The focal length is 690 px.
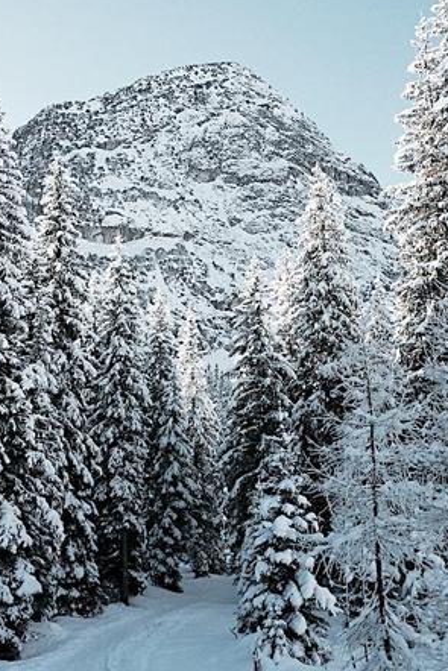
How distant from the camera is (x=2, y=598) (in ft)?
64.5

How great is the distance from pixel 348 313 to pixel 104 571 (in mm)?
18674

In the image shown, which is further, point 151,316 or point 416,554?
point 151,316

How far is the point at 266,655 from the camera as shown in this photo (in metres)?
17.7

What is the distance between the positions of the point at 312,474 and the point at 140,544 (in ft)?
37.2

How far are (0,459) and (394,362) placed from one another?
11860 mm

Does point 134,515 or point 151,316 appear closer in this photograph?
point 134,515

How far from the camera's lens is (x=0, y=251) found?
21.9 metres

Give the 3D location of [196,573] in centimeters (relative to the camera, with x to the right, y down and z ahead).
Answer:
(-227, 1965, 5743)

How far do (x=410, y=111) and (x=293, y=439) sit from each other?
10941mm

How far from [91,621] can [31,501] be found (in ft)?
30.1

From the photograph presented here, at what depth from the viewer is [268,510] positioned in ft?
61.2

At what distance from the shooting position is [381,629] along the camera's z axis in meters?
13.8

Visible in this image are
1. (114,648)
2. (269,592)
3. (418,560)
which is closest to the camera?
(418,560)

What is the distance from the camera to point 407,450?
47.0 feet

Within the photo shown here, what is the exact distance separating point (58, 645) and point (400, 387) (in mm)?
15034

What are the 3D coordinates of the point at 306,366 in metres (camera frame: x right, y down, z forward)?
(3.38, 1.28, 28.57)

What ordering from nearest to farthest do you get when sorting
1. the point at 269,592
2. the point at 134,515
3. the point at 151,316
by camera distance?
1. the point at 269,592
2. the point at 134,515
3. the point at 151,316

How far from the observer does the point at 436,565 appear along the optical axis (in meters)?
11.7

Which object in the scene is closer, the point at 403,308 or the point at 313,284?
the point at 403,308

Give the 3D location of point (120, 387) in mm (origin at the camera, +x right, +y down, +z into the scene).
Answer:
(-5323, 2696, 35434)

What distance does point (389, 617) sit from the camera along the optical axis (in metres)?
14.0

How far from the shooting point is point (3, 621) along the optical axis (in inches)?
785
